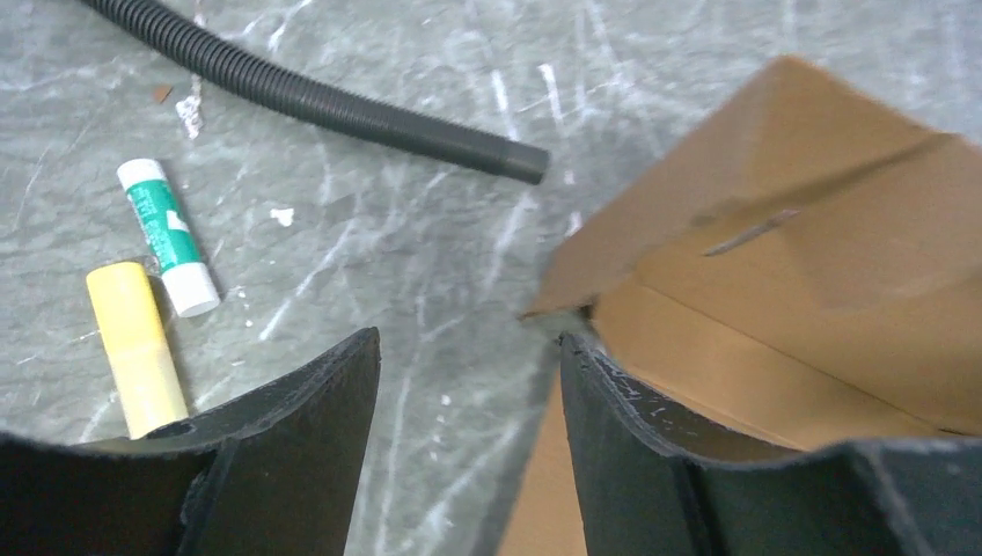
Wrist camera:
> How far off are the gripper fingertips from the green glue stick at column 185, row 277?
Approx. 0.167 meters.
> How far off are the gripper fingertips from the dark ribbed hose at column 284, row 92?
Approx. 0.206 meters.
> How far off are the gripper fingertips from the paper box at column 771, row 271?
Approx. 0.193 meters.
